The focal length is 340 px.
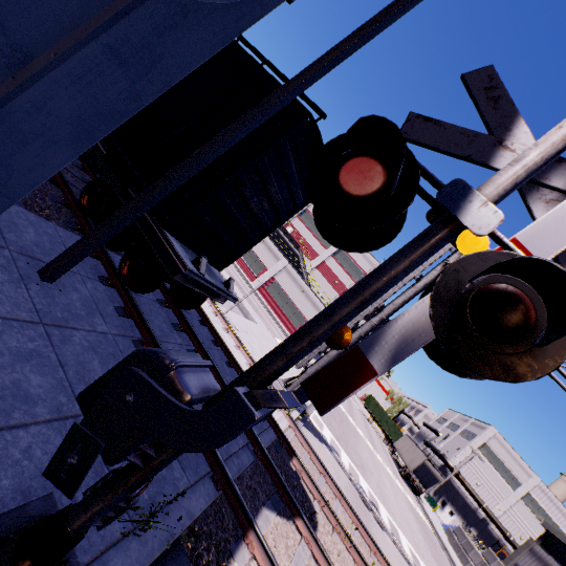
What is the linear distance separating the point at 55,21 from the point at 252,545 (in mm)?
6579

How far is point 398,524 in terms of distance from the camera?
58.4ft

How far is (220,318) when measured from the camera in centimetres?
1228

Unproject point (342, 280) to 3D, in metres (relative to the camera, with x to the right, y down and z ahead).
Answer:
(8.11, -0.42, 46.05)

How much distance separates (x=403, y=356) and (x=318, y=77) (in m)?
4.31

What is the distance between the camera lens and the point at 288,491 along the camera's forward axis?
6.76 meters

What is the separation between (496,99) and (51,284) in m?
5.63

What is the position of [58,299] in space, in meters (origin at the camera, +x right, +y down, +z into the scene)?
(-3.12, 0.22, 4.66)

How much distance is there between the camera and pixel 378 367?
7.19ft

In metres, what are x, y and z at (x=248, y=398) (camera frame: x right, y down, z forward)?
(-0.22, 0.75, 2.20)

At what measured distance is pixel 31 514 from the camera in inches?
99.1

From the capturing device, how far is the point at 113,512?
238cm

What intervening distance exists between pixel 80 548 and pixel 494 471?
64.4 metres

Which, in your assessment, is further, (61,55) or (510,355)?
(61,55)

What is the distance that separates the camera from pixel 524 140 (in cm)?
254

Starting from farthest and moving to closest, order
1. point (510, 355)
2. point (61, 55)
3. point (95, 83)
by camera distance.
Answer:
1. point (95, 83)
2. point (61, 55)
3. point (510, 355)

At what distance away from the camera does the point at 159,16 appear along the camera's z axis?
3492 mm

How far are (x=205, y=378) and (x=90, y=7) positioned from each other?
3.79m

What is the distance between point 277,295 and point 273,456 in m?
31.0

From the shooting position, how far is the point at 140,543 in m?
3.24

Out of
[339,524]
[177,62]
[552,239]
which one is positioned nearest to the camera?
[552,239]

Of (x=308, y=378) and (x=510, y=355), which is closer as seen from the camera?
(x=510, y=355)

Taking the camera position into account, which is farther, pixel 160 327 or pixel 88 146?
pixel 160 327
